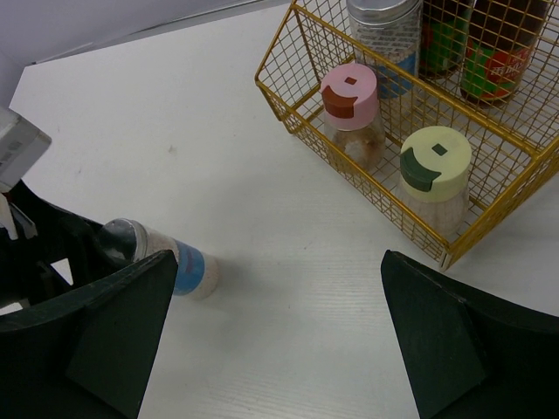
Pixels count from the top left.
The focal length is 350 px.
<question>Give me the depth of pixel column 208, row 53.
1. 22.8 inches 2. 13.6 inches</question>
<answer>1.</answer>
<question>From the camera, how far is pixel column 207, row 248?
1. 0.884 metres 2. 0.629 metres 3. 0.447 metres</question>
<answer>3.</answer>
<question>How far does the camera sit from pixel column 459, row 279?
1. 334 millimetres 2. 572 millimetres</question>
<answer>1.</answer>
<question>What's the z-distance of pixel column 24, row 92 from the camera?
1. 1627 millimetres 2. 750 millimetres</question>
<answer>2.</answer>
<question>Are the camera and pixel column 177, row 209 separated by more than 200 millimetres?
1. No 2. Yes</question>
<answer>2.</answer>
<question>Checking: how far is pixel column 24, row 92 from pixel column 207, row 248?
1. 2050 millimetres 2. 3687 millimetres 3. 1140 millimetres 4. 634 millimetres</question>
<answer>4.</answer>
